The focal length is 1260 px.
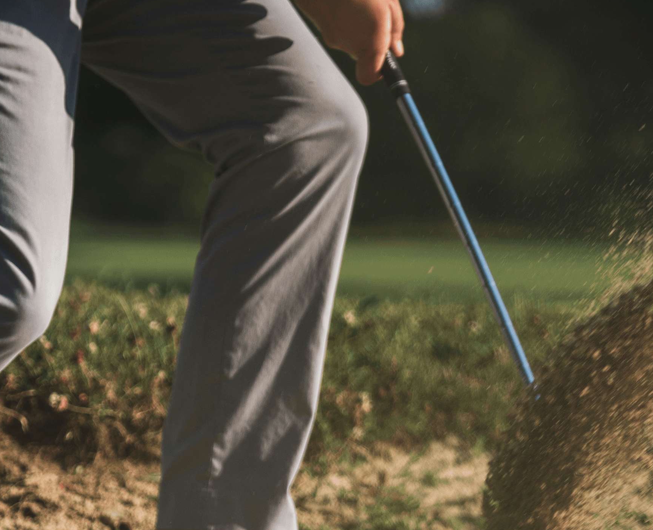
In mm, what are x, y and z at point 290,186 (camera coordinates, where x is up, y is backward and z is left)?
(133, -2150, 62)

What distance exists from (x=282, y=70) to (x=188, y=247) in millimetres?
14763

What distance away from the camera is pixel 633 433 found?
2205mm

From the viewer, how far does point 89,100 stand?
24790 millimetres

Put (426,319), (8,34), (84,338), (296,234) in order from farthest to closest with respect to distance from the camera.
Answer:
(426,319) → (84,338) → (296,234) → (8,34)

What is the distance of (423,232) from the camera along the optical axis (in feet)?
42.8

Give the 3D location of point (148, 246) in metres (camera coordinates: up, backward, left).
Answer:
(0.25, -16.95, 2.41)

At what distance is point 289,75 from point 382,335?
195 centimetres

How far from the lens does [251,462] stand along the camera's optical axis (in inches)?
85.0

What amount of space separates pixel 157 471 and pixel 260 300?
3.78 feet

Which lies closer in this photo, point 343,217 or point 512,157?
point 343,217

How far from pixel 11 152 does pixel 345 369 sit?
78.5 inches

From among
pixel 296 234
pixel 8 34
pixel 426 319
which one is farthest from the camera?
pixel 426 319

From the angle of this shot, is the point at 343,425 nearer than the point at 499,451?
No

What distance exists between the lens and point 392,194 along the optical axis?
20044mm

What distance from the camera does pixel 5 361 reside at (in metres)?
1.81

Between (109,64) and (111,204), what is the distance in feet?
79.0

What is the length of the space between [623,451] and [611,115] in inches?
775

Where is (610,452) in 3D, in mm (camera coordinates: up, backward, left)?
(-311, -2180, -467)

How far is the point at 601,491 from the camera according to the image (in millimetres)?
2164

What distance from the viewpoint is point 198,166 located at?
25.4 m

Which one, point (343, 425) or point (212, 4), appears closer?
point (212, 4)

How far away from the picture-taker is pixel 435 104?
19508 mm
